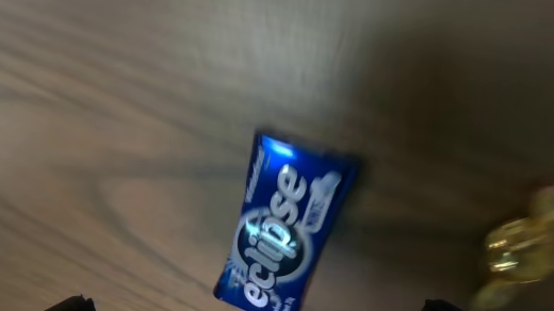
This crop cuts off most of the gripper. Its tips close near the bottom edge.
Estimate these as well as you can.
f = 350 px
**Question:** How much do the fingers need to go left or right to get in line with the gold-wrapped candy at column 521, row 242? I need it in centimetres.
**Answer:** 9.2 centimetres right

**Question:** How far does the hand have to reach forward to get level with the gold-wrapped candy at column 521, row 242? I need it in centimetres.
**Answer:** 3.0 centimetres

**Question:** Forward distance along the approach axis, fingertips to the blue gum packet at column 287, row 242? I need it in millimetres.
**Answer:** 34 millimetres

